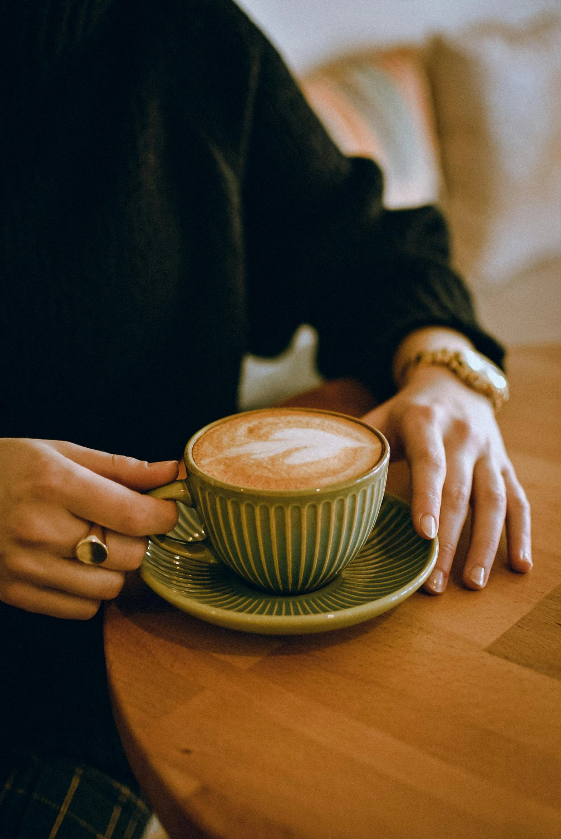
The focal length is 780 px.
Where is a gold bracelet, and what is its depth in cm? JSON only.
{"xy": [464, 371], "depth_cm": 53.3}
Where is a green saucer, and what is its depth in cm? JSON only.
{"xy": [309, 610], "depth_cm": 37.1}
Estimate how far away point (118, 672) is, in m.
0.35
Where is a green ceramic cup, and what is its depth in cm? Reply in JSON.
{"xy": [277, 523], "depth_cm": 35.8}
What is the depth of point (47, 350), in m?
0.56
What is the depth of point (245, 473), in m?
0.38
